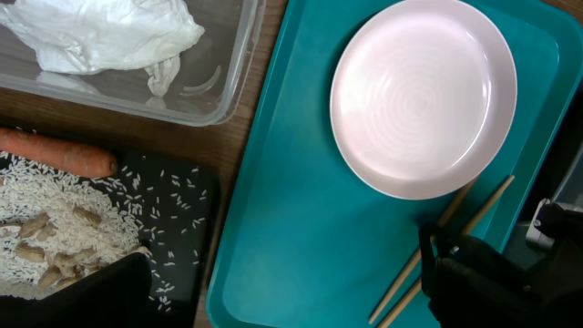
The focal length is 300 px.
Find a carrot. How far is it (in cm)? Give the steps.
Position in the image: (82, 159)
Edges: (53, 167), (60, 140)
Apparent span = sqrt((60 - 53)^2 + (167 - 140)^2) = 28 px
Physical span: about 2.3 cm
Depth = focal length * physical span / apparent span = 300 * 2.3 / 28 = 24.6 cm
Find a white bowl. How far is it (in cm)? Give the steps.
Position in the image: (424, 95)
Edges: (331, 99), (516, 99)
Apparent span = 516 - 331 = 185 px
Physical span: about 18.5 cm
Depth = focal length * physical span / apparent span = 300 * 18.5 / 185 = 30.0 cm
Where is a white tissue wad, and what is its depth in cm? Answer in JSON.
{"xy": [89, 36], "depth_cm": 21.7}
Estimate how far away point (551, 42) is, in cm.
29.9
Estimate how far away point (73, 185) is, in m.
0.271
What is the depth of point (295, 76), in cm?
27.7
